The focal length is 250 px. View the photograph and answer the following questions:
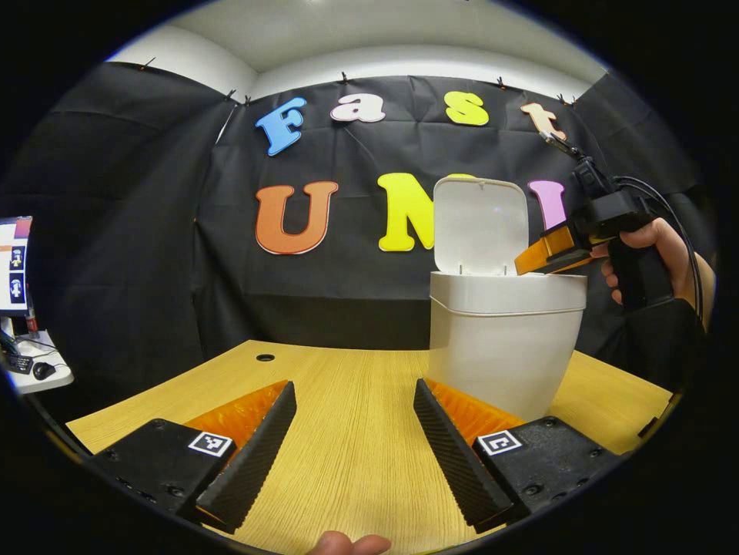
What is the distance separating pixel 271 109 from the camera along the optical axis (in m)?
0.766

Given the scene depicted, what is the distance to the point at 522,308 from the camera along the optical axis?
21.4 centimetres

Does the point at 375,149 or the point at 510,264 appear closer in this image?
the point at 510,264

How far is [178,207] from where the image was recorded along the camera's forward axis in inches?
25.09

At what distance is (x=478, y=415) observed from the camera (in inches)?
3.70

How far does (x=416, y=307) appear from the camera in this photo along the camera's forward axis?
689 millimetres

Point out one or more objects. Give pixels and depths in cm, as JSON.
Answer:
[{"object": "garbage bin", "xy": [503, 339], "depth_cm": 22.1}, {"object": "bench", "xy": [346, 432], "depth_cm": 30.9}, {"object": "black-and-white square marker", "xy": [210, 443], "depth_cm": 5.5}]

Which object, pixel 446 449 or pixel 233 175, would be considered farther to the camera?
pixel 233 175

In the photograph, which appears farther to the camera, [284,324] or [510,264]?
[284,324]

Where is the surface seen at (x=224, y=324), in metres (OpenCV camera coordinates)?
(-0.509, 0.188, 0.741)

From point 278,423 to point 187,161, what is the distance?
1.017 meters

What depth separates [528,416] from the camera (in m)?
0.230

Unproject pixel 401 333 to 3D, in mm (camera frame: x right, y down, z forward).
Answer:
(94, 184, 695)

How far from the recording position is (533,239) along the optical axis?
2.168ft

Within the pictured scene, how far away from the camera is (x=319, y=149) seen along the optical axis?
0.759 m

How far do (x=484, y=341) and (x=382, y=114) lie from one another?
0.939m

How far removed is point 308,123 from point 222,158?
1.222 ft

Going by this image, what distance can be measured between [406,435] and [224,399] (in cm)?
33.2
